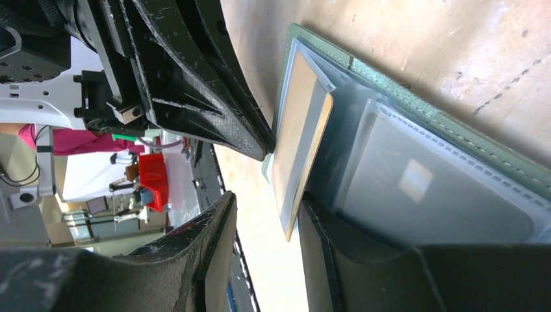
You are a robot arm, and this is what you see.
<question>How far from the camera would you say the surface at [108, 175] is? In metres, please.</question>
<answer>Around 2.845m</answer>
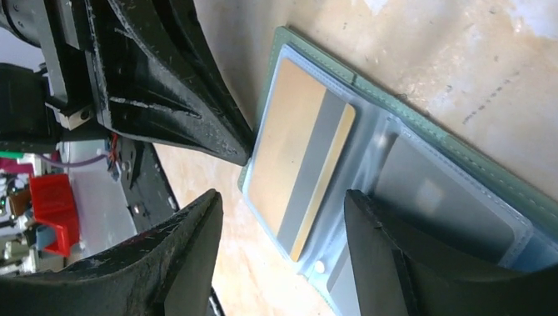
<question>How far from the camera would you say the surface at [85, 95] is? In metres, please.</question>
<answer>Around 0.200m</answer>
